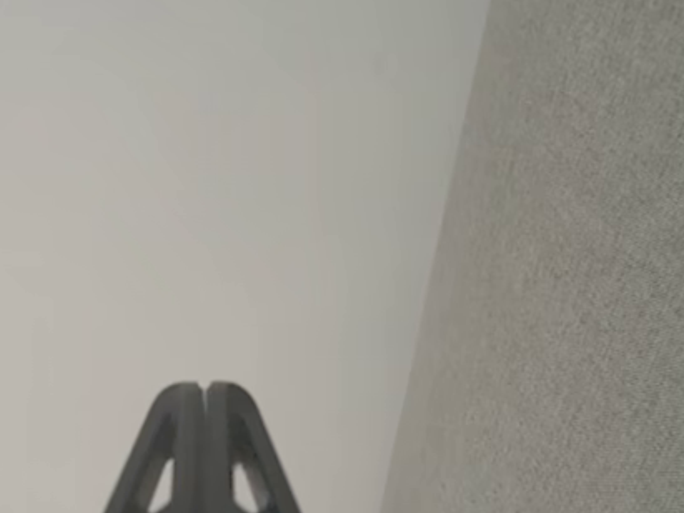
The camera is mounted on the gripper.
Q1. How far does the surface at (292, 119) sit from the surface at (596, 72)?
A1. 35.7 cm.

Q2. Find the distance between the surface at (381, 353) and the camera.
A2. 70.7 cm.

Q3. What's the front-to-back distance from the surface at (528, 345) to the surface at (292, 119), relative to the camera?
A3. 29.9 cm.

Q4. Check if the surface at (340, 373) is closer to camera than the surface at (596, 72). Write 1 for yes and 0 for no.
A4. 0

